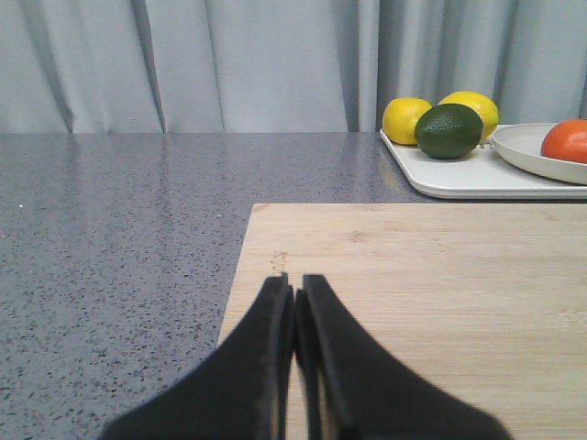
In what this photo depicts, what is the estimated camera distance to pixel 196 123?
26.84 inches

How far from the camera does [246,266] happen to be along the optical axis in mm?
282

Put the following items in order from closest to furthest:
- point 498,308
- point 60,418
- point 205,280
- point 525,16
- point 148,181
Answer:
point 60,418, point 498,308, point 205,280, point 148,181, point 525,16

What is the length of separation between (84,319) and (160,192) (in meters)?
0.21

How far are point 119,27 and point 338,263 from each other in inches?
20.03

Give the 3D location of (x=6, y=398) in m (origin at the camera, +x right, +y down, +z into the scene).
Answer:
(-0.131, 0.090, 0.205)

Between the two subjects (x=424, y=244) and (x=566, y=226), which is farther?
(x=566, y=226)

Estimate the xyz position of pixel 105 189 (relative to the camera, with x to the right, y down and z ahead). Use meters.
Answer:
(-0.193, -0.011, 0.461)

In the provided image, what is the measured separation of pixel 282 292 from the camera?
109 mm

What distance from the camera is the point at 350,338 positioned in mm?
84

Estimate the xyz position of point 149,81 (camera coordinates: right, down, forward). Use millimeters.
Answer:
(-210, -173, 659)

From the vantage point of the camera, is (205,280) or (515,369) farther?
(205,280)

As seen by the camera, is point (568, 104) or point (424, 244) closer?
point (424, 244)

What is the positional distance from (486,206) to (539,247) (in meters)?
0.07

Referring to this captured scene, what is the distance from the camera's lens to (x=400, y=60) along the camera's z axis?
68.3 cm

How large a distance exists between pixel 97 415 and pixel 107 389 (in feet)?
0.05

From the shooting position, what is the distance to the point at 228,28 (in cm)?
63.8

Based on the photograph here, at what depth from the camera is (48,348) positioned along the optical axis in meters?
0.24

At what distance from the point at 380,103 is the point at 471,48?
15.2 centimetres

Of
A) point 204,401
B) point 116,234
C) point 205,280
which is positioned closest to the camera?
point 204,401

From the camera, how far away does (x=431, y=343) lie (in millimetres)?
217

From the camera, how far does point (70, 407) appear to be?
0.20m

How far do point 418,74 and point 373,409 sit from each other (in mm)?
689
